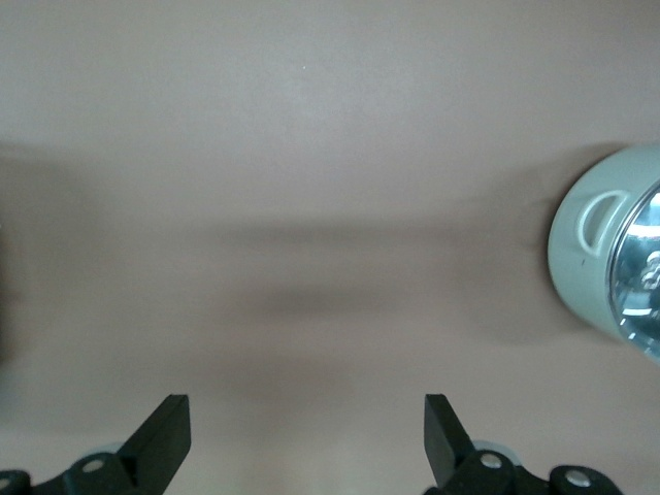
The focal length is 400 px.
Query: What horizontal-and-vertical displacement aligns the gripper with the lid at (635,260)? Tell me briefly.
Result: 32.5 centimeters to the right and 3.1 centimeters up should do it.
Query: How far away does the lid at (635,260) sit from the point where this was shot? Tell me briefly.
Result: The camera is 41.3 centimeters from the lid at (635,260).
